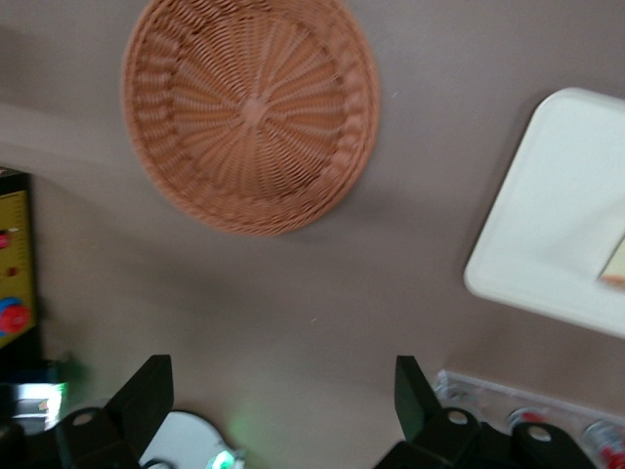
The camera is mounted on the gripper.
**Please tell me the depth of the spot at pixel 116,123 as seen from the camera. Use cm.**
49.7

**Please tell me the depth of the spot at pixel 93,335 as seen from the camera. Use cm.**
62.1

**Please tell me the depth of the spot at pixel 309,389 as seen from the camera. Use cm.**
60.4

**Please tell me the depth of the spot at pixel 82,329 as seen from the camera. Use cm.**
62.0

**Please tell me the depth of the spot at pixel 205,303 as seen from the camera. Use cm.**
57.4

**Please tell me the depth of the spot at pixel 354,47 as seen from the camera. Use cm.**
39.4

